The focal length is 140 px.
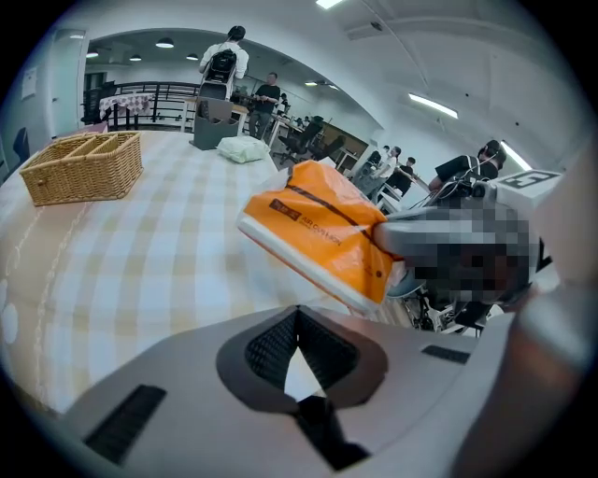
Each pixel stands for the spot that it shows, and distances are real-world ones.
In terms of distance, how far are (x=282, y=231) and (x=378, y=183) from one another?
13.814 feet

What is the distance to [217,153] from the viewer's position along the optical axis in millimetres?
386

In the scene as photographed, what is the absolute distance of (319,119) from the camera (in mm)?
2183

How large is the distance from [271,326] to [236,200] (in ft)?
0.910

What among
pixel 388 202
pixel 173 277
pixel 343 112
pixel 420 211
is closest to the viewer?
pixel 420 211

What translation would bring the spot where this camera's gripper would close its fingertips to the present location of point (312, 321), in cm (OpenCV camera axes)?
(0.1, 0.2, -2.4)

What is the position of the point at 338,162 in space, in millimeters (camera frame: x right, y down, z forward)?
(1515, -2893, 4872)

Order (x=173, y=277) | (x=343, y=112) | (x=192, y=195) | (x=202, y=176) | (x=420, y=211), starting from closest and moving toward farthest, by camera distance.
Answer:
(x=420, y=211)
(x=173, y=277)
(x=192, y=195)
(x=202, y=176)
(x=343, y=112)

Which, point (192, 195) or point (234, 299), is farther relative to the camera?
point (192, 195)

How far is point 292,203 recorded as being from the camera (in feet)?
0.356

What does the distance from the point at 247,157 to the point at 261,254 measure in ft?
1.151

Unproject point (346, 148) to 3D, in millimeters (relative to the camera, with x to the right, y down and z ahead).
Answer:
(1671, -3184, 4348)

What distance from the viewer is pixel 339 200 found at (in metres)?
0.111

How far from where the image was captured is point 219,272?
0.577 feet

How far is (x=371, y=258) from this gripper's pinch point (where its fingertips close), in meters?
0.070

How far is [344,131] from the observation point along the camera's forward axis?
3984 millimetres

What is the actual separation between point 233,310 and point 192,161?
15.80 inches

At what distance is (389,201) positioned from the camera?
136.1 cm

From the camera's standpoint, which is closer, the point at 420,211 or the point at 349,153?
the point at 420,211

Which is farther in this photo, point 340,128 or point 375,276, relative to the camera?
point 340,128

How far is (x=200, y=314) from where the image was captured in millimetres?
132

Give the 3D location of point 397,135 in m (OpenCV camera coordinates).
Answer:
(2.986, -3.128, 3.178)

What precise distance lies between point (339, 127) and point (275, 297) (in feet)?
18.556

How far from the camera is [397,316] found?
1404mm

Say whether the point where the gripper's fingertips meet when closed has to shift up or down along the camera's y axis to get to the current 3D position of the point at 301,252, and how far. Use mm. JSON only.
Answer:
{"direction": "up", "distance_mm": 42}

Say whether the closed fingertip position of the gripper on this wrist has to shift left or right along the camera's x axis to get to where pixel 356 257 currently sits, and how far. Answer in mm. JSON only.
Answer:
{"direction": "right", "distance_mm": 43}

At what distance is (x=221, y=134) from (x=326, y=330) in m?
0.588
